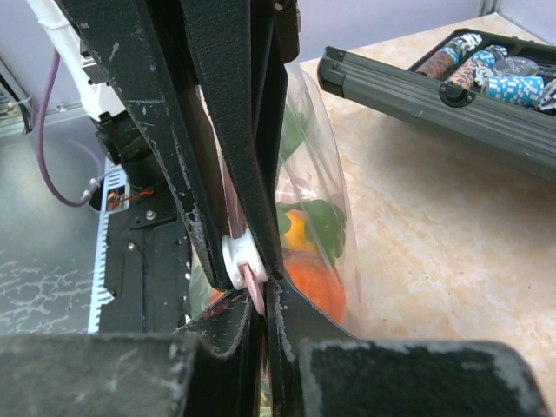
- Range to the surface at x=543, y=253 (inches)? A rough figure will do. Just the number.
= 17
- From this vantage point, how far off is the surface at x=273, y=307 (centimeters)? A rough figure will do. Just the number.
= 9
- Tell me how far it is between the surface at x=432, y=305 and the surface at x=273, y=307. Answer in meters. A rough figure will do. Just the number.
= 0.36
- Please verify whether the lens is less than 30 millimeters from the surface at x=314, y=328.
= no
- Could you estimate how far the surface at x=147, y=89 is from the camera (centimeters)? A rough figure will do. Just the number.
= 8
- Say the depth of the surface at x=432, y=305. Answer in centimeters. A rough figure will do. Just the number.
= 41
